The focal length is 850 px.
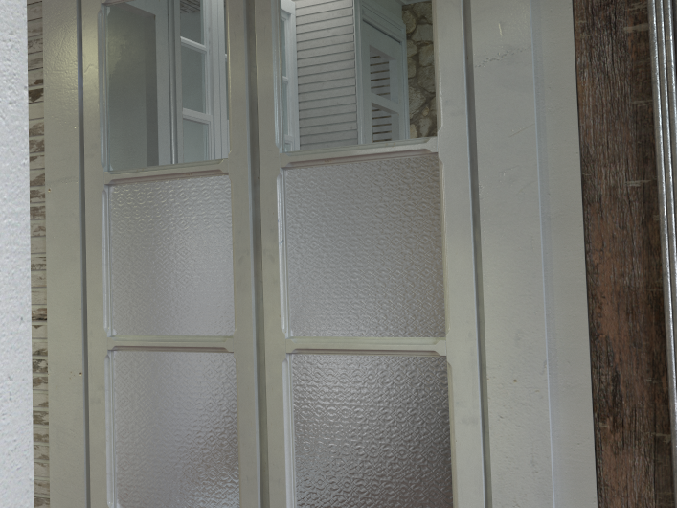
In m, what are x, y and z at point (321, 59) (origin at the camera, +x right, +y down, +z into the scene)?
(-0.04, -0.43, 1.86)

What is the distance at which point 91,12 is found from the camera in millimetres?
2128

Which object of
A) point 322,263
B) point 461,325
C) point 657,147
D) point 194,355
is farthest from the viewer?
point 194,355

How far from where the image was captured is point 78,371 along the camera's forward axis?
214 centimetres

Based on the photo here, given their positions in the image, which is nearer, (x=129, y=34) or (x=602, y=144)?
(x=602, y=144)

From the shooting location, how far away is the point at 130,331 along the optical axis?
6.84 ft

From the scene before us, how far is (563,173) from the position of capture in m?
1.64

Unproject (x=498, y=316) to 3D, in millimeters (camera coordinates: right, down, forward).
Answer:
(313, 122, 1678)

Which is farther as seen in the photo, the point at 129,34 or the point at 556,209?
the point at 129,34

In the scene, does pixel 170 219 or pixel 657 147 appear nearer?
pixel 657 147

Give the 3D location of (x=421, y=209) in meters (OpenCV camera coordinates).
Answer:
(0.17, -0.09, 1.76)

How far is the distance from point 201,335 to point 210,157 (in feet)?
1.38

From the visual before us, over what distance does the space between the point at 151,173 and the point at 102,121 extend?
0.70 ft

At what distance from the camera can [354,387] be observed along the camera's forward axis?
5.99 feet

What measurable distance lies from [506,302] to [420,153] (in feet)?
1.15

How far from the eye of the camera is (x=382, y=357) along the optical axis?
1.80m

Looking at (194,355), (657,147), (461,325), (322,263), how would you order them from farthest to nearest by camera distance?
(194,355)
(322,263)
(461,325)
(657,147)

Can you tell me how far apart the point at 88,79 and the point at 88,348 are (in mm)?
683

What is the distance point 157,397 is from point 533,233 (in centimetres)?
99

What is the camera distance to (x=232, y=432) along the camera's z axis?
196 centimetres

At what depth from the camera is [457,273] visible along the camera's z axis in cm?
171

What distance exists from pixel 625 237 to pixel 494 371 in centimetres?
36

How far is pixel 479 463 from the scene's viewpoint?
5.56 feet
